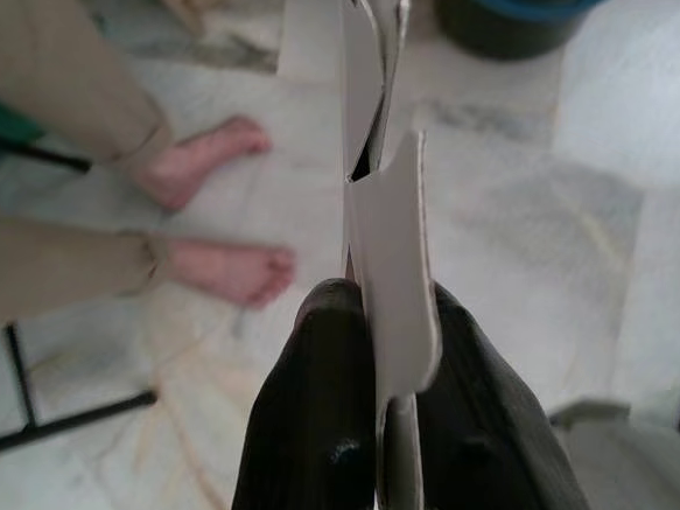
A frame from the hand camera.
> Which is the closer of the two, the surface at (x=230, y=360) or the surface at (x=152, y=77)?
The surface at (x=230, y=360).
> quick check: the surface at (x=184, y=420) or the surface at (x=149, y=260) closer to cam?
The surface at (x=149, y=260).
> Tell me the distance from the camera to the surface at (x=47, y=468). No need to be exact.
77 centimeters.
